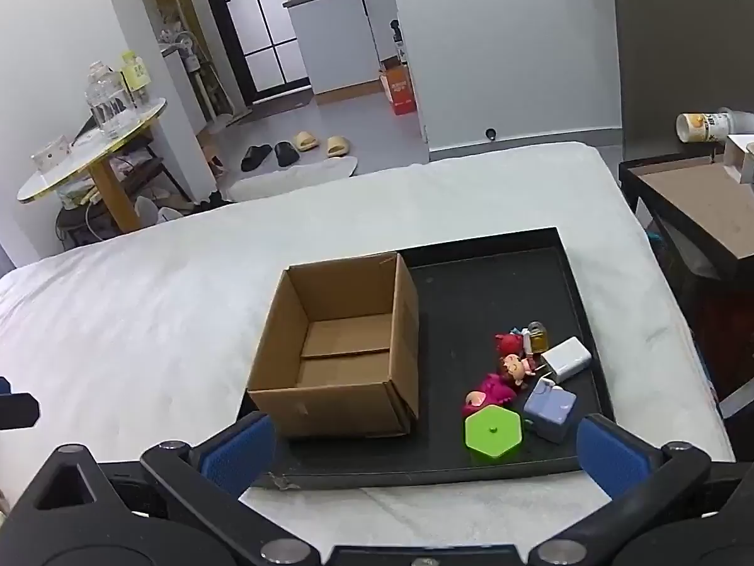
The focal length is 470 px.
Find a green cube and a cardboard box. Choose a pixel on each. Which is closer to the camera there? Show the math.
Green cube: pixel (494, 427), depth ≈ 42.4 cm
Cardboard box: pixel (336, 361), depth ≈ 57.1 cm
Comparison: 42.4 < 57.1
Answer: green cube
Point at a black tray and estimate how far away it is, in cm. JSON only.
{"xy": [480, 287], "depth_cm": 62.8}
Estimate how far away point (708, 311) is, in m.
0.697
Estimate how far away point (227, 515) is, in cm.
6.2
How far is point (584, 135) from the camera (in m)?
1.788
